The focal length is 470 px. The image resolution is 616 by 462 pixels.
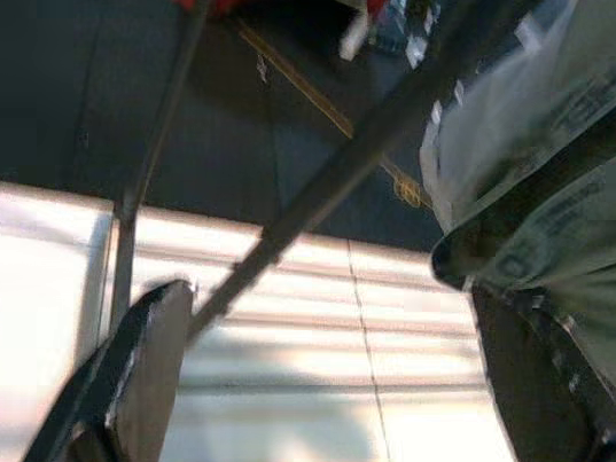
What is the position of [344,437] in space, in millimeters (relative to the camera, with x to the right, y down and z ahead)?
(68, 384, 876)

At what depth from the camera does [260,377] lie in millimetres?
855

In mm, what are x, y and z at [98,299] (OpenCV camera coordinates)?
(-360, 118, 792)

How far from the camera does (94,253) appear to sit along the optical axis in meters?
0.830

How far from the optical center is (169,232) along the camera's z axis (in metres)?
0.916

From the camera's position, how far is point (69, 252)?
2.657 ft

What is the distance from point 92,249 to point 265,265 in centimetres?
59.6

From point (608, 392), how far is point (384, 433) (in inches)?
36.60

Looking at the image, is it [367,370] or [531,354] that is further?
[367,370]

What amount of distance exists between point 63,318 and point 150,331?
0.775 m

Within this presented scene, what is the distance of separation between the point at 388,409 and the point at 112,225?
653mm

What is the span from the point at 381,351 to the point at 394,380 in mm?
63

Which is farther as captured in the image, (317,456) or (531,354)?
(317,456)

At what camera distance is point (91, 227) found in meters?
0.852

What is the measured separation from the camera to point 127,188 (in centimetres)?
88.1

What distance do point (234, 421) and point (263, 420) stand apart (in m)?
0.052

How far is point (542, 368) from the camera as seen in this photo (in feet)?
0.270

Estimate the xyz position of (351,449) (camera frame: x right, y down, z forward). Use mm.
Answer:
(80, 405, 871)

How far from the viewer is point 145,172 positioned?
2.415 feet

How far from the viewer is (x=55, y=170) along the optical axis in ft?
2.862
